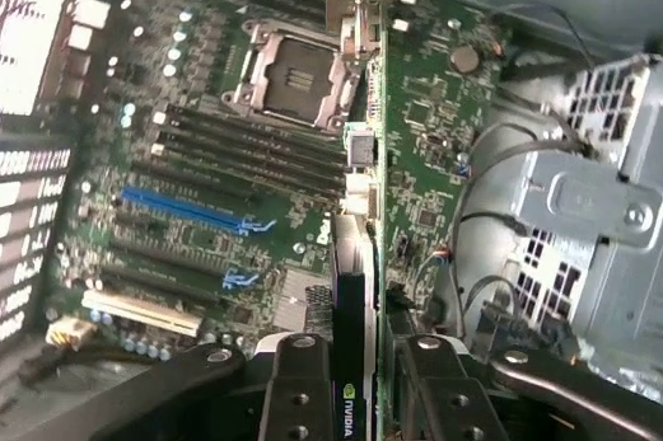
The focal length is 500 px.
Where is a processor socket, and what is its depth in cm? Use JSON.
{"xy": [297, 81], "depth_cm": 37.3}
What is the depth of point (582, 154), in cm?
32.2
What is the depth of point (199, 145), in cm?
37.0
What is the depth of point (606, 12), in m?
0.314
